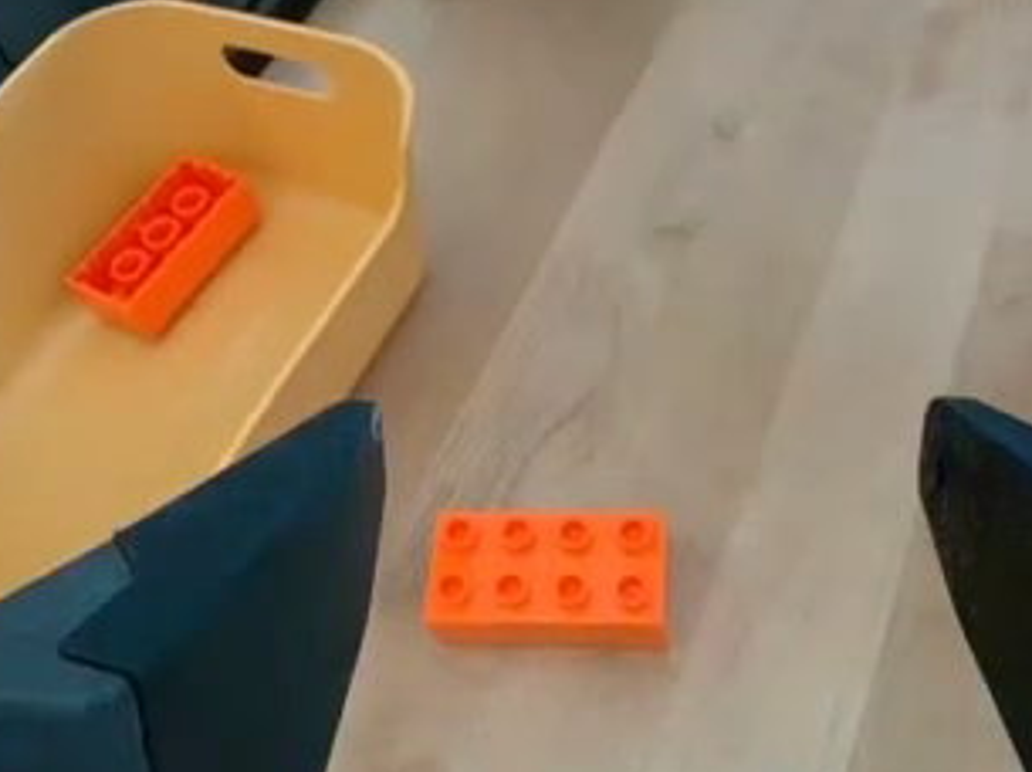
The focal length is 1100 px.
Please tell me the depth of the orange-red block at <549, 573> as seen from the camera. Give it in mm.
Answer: 293 mm
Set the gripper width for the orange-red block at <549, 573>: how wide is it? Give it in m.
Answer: 0.034 m
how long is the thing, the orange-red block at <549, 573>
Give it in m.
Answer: 0.063 m
